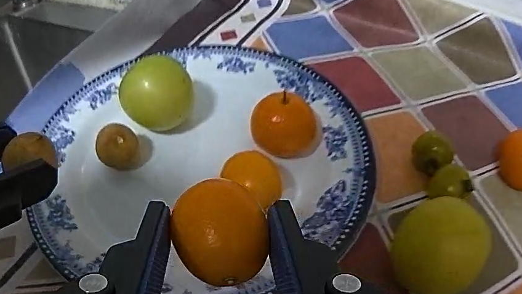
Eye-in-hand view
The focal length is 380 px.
(1) To get the large yellow-green fruit at pixel [440, 248] sliding toward the green apple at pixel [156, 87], which side of it do I hit, right or left, camera view?
Solution: Right
(2) Suppose the picture is mirrored left-to-right. Is the large yellow-green fruit at pixel [440, 248] then to the right or left of the green apple?
Solution: Left
(3) Cutting a taut straight cable from the camera to each object, which object, the large yellow-green fruit at pixel [440, 248] or the green apple, gets the shorter cable?
Solution: The large yellow-green fruit
(4) Calling sorted(objects, key=lambda o: o.y) on pixel coordinates with y pointing down, which is first, the green apple or the large yellow-green fruit at pixel [440, 248]?
Solution: The green apple
(5) To make 'the green apple is ___ the camera than the large yellow-green fruit at pixel [440, 248]' true, which would you put in the blank, farther from or closer to?
Solution: Farther from
(6) Would a line sliding down from the top of the photo reach the large yellow-green fruit at pixel [440, 248] before the green apple?
Solution: No
